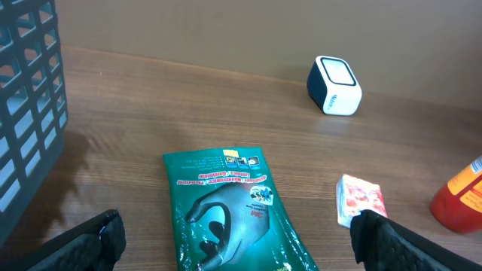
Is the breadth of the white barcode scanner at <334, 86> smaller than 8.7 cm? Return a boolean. false
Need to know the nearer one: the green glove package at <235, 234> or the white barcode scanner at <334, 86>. green glove package
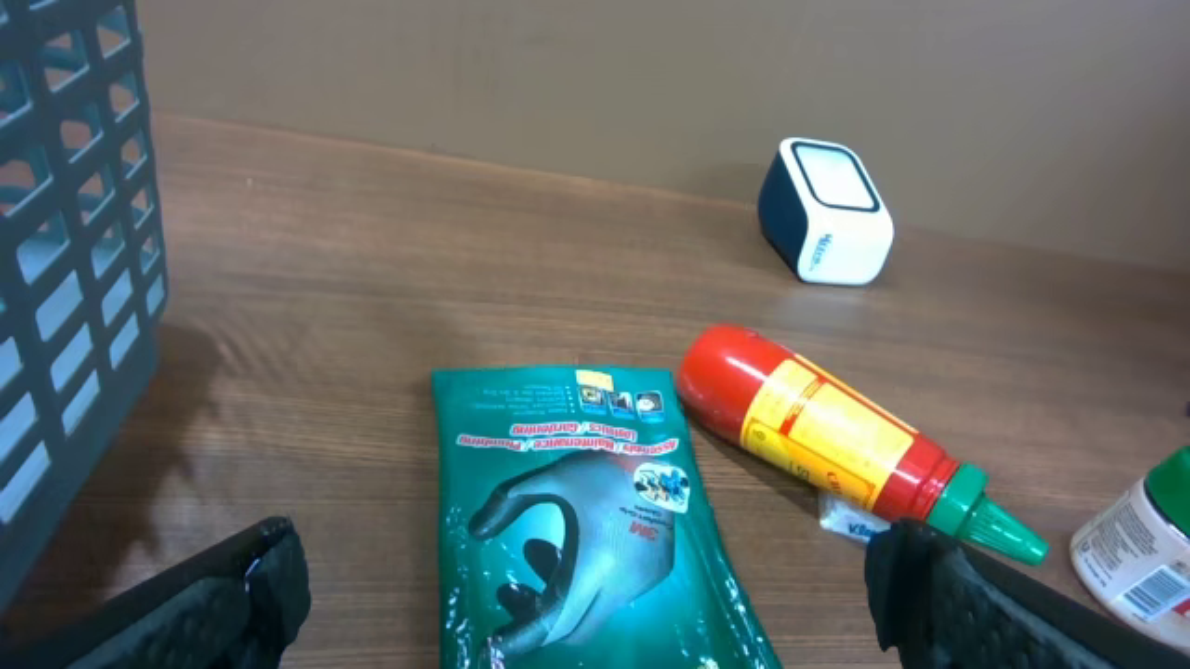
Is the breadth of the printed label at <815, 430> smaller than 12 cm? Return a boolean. true
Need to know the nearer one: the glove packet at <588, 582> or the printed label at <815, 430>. glove packet
